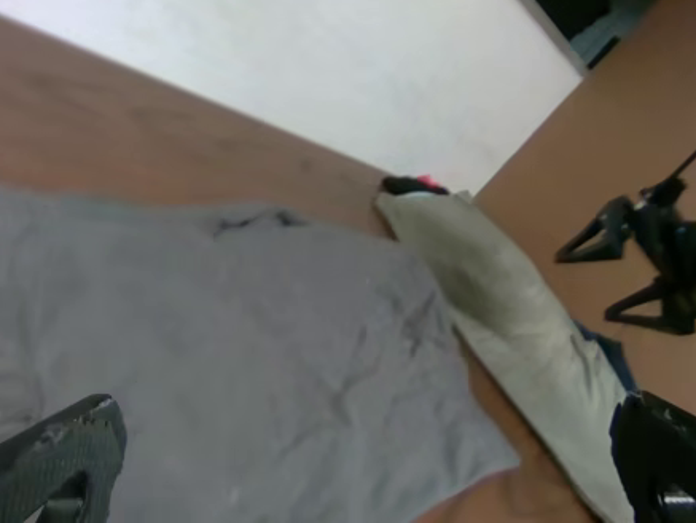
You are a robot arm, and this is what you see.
Q: How far ahead of the fingertips is the grey cloth seen at 247,318, measured along the gripper's pointing direction?
A: 10.2 inches
Q: My fingers vs the grey cloth seen at 247,318: how far apart, left to right?
A: left by 3.7 inches
